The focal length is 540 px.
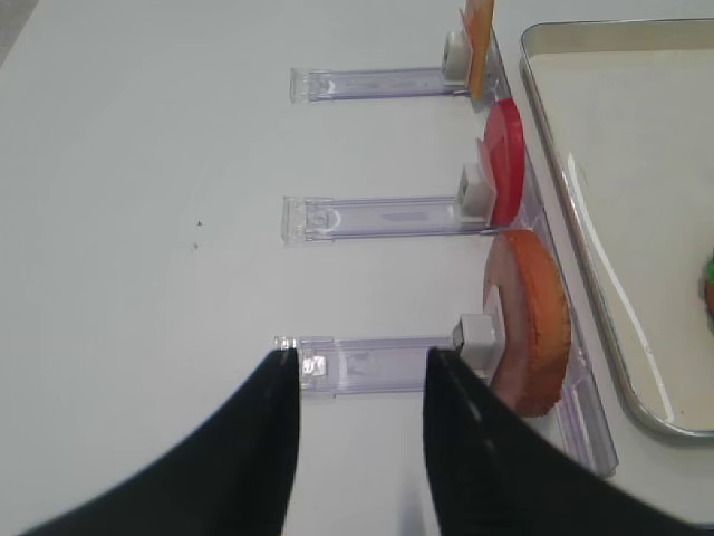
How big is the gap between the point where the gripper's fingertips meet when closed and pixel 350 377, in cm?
21.3

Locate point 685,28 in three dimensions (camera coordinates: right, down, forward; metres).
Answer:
(0.292, -0.192, 0.491)

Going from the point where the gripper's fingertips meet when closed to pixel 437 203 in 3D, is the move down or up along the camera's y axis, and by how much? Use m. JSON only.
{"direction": "up", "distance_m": 0.058}

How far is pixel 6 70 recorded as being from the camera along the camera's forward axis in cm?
50.6

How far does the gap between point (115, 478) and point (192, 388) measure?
0.06 m

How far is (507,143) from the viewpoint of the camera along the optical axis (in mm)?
335

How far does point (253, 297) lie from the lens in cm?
36.0

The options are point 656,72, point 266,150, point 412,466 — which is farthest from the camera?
point 656,72

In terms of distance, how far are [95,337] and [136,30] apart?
33.4 cm

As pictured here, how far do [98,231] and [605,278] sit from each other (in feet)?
1.16

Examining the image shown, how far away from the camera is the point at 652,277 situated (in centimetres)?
36.2

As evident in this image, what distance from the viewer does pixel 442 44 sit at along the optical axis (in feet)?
1.69

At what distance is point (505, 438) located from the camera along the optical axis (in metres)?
0.08

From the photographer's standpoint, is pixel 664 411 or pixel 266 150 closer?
pixel 664 411

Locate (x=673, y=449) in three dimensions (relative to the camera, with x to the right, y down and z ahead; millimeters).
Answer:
(172, 112, 300)

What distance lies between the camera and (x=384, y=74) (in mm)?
493

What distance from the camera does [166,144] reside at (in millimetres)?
446

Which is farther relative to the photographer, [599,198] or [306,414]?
[599,198]

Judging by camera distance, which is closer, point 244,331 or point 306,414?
point 306,414

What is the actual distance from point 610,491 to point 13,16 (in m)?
0.68

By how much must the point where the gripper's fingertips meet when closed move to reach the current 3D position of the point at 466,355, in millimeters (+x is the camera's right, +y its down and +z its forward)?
(59, 33, 180)

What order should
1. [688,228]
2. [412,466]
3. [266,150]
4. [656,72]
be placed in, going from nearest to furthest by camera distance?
[412,466], [688,228], [266,150], [656,72]

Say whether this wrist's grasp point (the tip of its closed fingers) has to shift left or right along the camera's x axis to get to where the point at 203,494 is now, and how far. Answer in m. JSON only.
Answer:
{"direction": "left", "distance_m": 0.020}

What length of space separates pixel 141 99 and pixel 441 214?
0.924 ft

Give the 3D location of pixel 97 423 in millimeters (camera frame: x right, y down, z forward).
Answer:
(-148, 102, 314)

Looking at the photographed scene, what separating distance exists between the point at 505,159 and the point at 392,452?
7.29 inches

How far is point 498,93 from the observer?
0.47 metres
